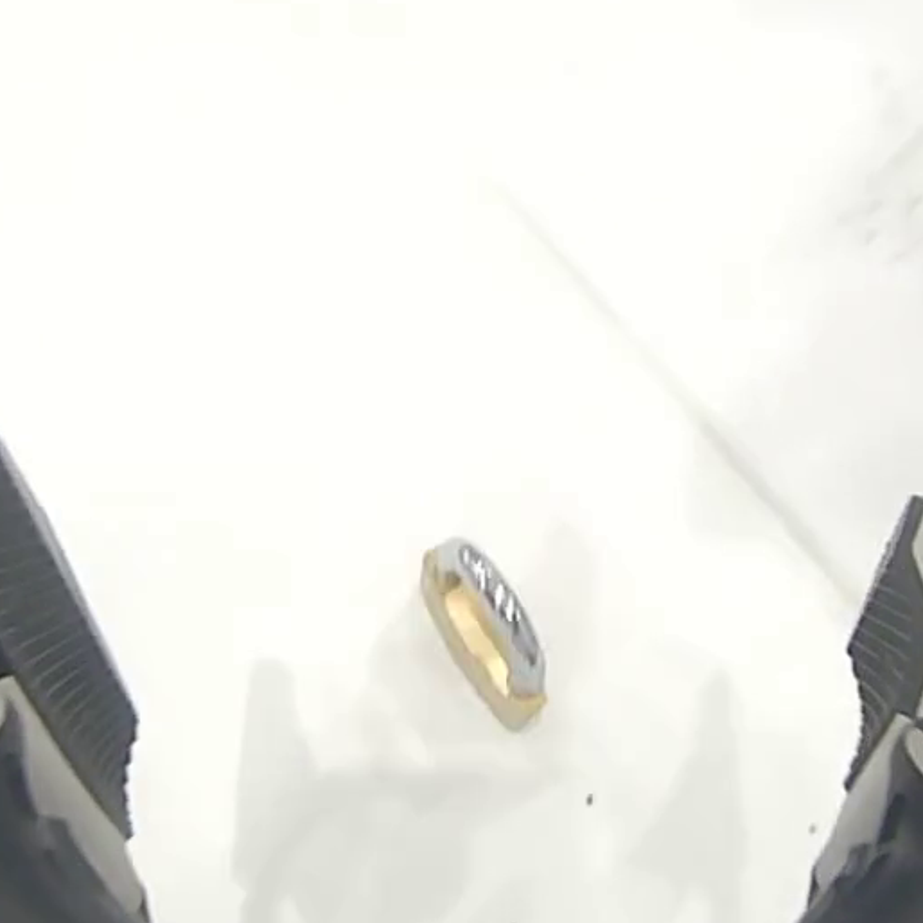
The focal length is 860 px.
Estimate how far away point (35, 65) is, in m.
0.30
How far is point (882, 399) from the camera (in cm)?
26.8
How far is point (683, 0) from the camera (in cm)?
32.8
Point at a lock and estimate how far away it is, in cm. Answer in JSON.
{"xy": [485, 629], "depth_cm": 21.0}
